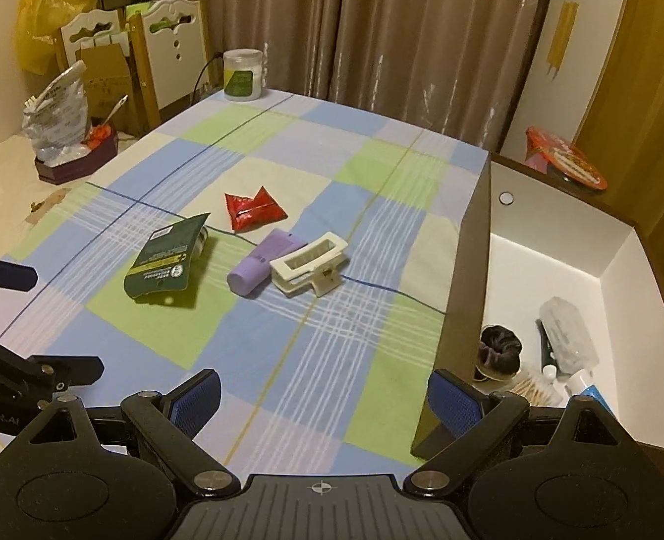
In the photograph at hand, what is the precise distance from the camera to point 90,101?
3.390ft

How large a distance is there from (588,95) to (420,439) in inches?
29.16

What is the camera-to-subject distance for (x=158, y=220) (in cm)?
42.9

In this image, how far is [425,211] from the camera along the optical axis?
0.501m

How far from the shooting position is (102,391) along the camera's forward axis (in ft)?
0.876

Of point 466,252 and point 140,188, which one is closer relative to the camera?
point 466,252

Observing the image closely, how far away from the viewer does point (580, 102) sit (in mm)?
606

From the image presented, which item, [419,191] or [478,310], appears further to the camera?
[419,191]

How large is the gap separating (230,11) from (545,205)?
5.435 ft

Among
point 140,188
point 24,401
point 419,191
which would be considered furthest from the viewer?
point 419,191

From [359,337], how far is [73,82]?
1216 millimetres

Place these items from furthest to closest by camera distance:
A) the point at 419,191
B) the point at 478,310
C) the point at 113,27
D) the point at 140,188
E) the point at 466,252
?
1. the point at 113,27
2. the point at 419,191
3. the point at 140,188
4. the point at 466,252
5. the point at 478,310

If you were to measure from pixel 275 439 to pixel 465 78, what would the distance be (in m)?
1.515

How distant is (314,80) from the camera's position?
59.92 inches

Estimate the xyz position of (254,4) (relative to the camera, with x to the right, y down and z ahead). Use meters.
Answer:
(-0.337, -1.212, 1.341)

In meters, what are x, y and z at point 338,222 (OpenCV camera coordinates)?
(0.008, -0.059, 0.461)

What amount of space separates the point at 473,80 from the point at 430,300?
1.311 m

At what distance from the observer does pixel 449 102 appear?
141.7 cm

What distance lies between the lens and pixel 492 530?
3.9 cm

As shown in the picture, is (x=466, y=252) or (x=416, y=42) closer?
(x=466, y=252)

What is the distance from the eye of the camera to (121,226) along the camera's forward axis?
41.4 centimetres

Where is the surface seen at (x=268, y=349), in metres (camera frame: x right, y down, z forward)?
(-0.057, 0.072, 0.326)

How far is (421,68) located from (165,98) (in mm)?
1027
